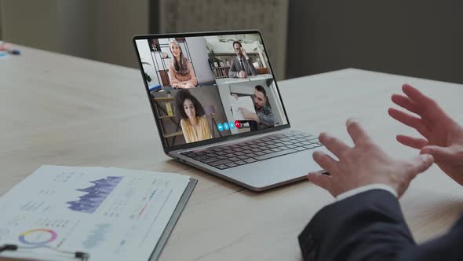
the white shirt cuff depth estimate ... 1.05 metres.
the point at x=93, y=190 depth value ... 1.21 metres.
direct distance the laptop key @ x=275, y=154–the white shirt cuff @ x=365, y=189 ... 0.33 metres.
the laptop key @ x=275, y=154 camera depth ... 1.37 metres.
